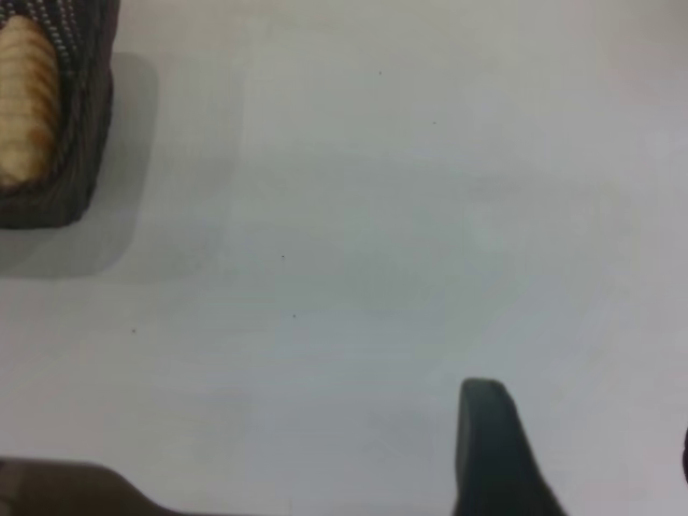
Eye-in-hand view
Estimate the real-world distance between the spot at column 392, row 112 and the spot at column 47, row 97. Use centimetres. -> Approximately 24.8 centimeters.
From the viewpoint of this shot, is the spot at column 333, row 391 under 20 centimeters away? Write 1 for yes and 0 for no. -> 0
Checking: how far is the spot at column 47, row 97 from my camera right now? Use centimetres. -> Approximately 43.3 centimeters.
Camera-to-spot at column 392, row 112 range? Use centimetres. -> Approximately 51.5 centimeters.
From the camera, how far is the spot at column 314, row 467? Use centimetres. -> Approximately 39.8 centimeters.
